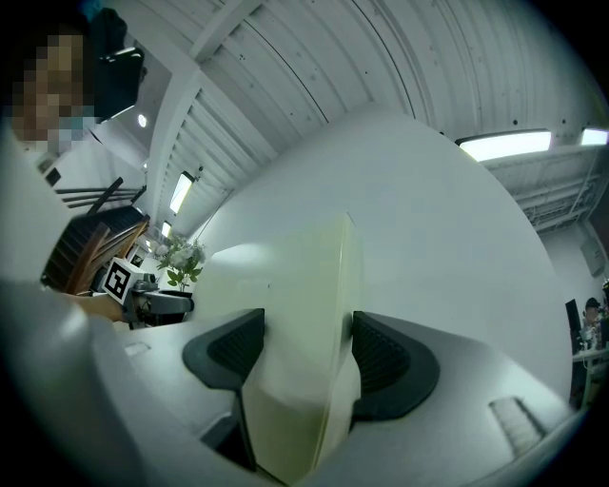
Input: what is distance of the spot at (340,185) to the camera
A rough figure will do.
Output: 342 mm.
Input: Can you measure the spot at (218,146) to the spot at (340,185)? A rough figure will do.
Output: 1895 mm.
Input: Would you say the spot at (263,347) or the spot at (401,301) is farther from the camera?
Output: The spot at (401,301).
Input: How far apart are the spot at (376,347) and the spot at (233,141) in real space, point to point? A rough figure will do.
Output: 1994 mm.
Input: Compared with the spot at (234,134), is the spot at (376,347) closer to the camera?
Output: Yes.
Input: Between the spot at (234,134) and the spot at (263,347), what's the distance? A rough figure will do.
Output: 1932 mm.
